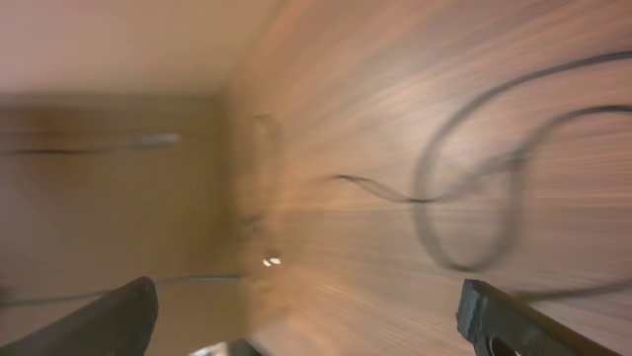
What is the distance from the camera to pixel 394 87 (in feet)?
1.292

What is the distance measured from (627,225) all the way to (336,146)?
1.155 feet

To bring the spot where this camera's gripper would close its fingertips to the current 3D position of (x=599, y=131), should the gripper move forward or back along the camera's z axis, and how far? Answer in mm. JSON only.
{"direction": "forward", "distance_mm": 135}

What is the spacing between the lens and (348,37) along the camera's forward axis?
46.1 cm

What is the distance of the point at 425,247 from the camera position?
1.239 ft

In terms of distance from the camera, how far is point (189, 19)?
2.012 feet

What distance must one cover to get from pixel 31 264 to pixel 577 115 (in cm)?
111.4

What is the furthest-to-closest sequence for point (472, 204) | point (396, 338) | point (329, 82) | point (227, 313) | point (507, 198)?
point (227, 313), point (329, 82), point (396, 338), point (472, 204), point (507, 198)

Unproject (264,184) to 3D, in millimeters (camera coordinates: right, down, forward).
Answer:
(-119, 18, 787)

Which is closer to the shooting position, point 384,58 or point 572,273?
point 572,273

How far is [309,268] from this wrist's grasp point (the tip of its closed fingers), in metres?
0.552

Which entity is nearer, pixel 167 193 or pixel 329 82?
pixel 329 82

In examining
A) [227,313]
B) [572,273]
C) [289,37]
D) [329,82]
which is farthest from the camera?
[227,313]

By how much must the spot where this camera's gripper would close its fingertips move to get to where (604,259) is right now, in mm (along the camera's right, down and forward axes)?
(216, 26, 140)

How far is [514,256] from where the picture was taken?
290 millimetres

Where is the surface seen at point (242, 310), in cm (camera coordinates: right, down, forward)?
(-23.0, 43.3, 104.3)

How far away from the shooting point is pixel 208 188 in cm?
102.3

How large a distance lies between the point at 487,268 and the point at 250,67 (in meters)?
0.678

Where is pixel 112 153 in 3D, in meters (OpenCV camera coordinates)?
(-0.572, -0.067, 0.906)

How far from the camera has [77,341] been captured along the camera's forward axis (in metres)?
0.062

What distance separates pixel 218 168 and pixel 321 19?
65.8 centimetres

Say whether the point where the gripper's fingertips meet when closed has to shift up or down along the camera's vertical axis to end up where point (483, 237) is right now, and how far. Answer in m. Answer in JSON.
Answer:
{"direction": "down", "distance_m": 0.025}

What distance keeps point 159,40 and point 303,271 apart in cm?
57.0

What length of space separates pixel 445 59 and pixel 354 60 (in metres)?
0.155

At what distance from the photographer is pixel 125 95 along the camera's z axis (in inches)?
36.66

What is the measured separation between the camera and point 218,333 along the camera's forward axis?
1004 millimetres

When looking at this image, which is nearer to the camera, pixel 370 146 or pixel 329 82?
pixel 370 146
